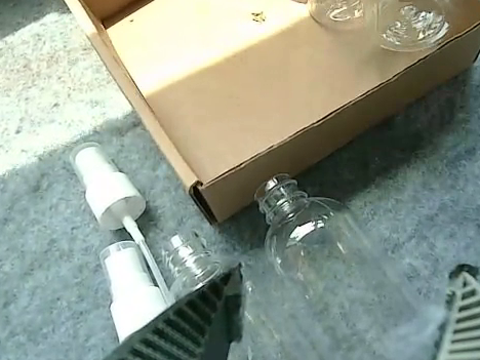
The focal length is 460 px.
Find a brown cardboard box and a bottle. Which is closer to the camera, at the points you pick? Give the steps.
Brown cardboard box: at (246, 90), depth ≈ 23.8 cm
Bottle: at (346, 301), depth ≈ 19.4 cm
Comparison: 19.4 < 23.8
Answer: bottle
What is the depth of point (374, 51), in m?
0.235
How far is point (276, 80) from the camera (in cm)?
23.8
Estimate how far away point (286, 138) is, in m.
0.187
